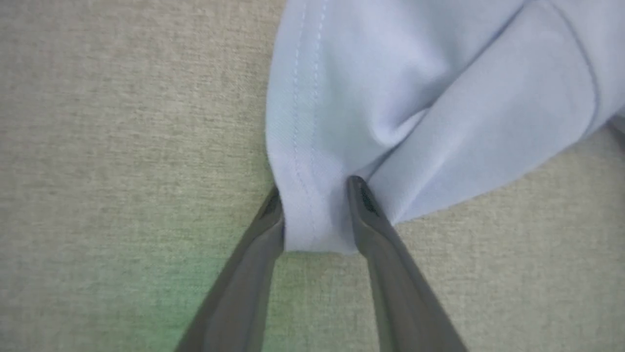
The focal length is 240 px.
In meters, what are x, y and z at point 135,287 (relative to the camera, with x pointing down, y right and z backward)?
(0.044, -0.064, -0.084)

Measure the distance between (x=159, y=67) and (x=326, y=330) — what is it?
12.1 centimetres

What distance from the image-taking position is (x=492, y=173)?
0.105 m

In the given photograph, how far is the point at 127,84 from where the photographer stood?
0.088 metres

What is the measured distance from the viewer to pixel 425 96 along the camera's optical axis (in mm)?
101

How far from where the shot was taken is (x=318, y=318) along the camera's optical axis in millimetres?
91

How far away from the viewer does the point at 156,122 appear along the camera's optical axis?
8.8 cm

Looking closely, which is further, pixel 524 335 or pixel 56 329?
pixel 524 335

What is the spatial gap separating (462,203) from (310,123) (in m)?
0.073

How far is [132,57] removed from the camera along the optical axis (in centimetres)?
8.9

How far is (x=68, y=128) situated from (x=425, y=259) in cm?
14.7

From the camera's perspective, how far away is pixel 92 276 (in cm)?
8.2

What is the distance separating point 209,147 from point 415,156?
8.1cm

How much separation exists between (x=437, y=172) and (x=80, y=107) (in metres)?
0.141

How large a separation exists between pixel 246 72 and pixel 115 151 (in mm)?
57

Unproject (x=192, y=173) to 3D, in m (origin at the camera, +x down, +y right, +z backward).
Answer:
(0.003, -0.044, -0.088)

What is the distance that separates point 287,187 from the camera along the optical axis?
0.290ft

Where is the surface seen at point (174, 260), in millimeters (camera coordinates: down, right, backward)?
(34, -50, -86)

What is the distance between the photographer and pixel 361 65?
0.307 ft
